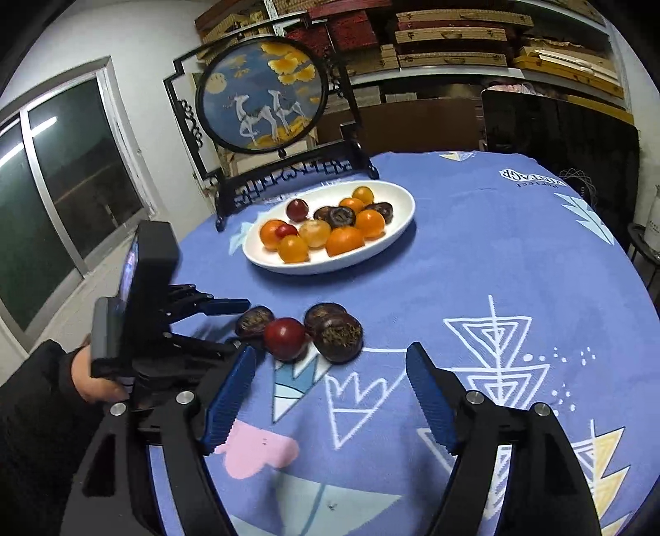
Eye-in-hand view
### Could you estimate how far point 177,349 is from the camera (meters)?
Depth: 0.16 meters.

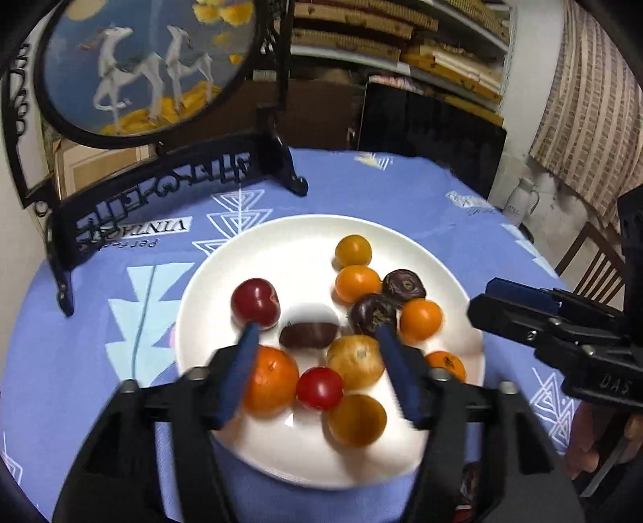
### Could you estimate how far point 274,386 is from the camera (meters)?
Depth: 0.13 meters.

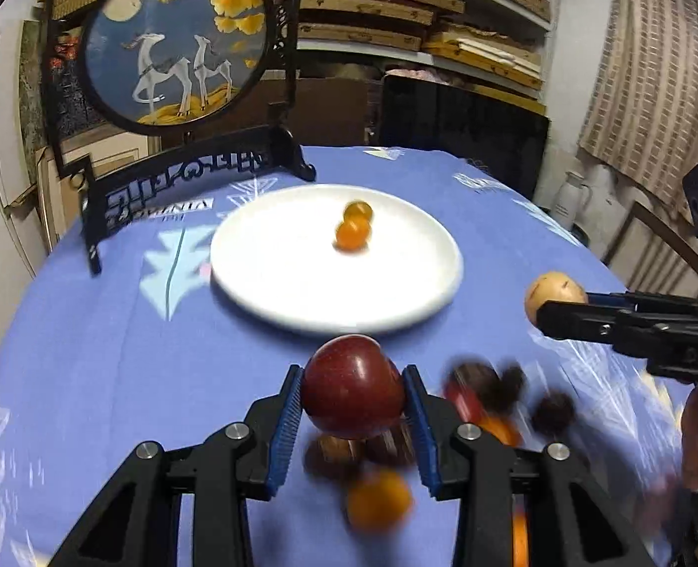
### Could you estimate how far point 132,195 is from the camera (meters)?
Depth: 0.35 meters.

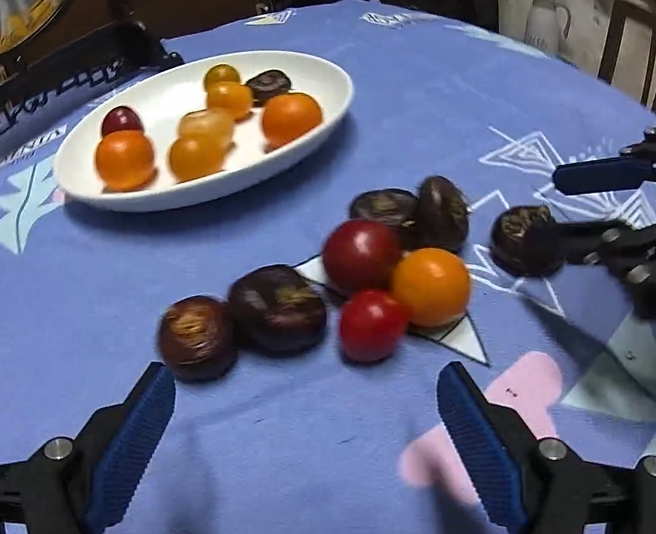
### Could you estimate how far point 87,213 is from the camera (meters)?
Depth: 0.26 meters.

